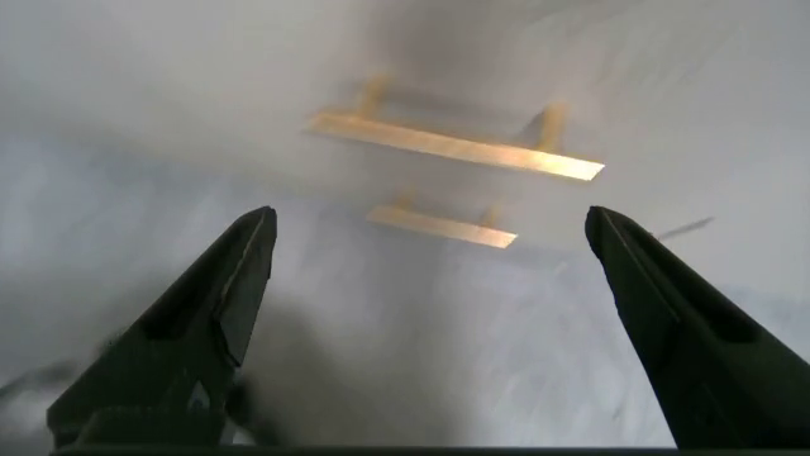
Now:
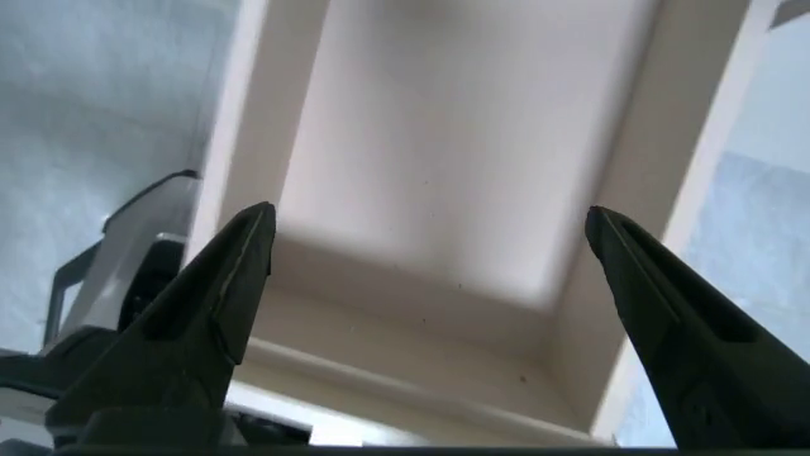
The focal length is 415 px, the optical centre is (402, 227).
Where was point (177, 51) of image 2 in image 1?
[105, 213]
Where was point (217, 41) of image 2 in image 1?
[151, 200]
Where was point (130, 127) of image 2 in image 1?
[37, 303]
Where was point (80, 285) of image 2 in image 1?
out of view
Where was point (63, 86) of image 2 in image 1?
out of view
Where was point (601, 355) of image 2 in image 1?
out of view
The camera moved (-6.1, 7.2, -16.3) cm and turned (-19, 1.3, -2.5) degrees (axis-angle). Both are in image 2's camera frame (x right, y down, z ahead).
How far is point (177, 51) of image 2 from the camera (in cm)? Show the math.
Match in image 1: (105, 213)
Lens distortion: small
Corrected for the turn = (105, 213) rotated by (19, -1.3, 2.5) degrees = (71, 52)
Shift in x = 71 - 177 = -106 px
Pixels from centre = 71 - 402 = -331 px
Depth = (focal length * move right - pixels from centre * move ahead) / shift = (415 * (-6.1) - (-331) * (-16.3)) / (-106) = (-2531.5 - 5395.3) / (-106) = -7926.8 / (-106) = 74.8 cm
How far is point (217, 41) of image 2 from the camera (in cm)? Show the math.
Match in image 1: (151, 200)
Lens distortion: small
Corrected for the turn = (151, 200) rotated by (19, -1.3, 2.5) degrees = (120, 39)
Shift in x = 120 - 217 = -97 px
Pixels from centre = 120 - 402 = -282 px
Depth = (focal length * move right - pixels from centre * move ahead) / shift = (415 * (-6.1) - (-282) * (-16.3)) / (-97) = (-2531.5 - 4596.6) / (-97) = -7128.1 / (-97) = 73.5 cm
